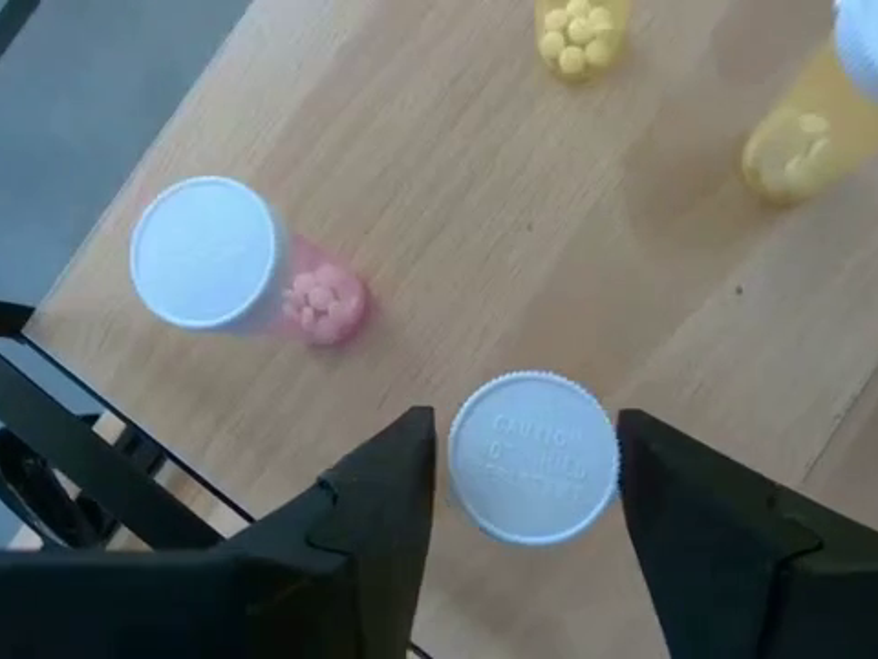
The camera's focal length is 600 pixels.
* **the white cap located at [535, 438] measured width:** 2.6cm.
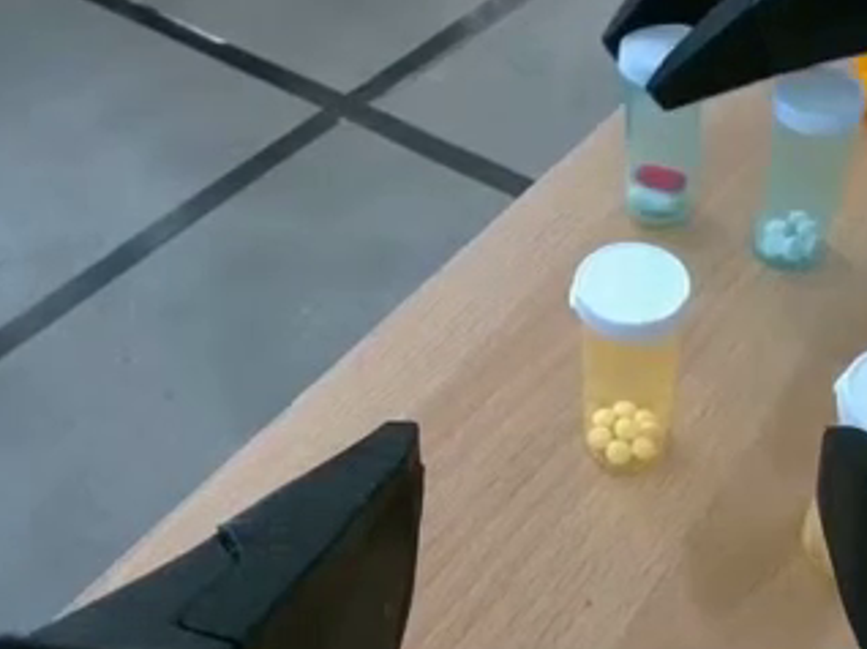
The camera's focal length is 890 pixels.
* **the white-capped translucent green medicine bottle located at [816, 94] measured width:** 2.3cm.
